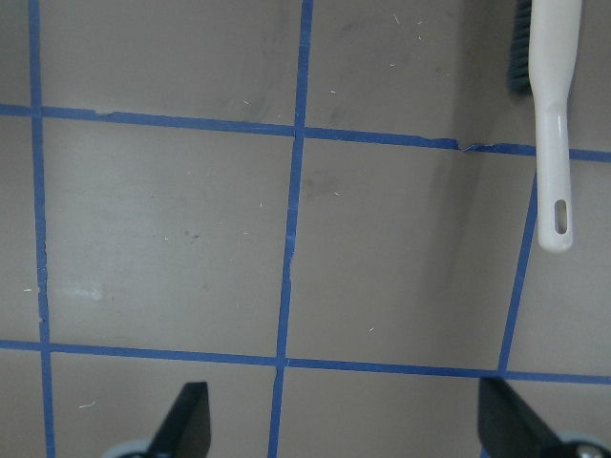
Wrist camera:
The approach-axis offset between the TCP and the brush handle seen at (555, 18) is 8.5 in.
Centering the tool tip on the brush handle seen at (555, 18) calls for a sideways translation of 7.3 in right.
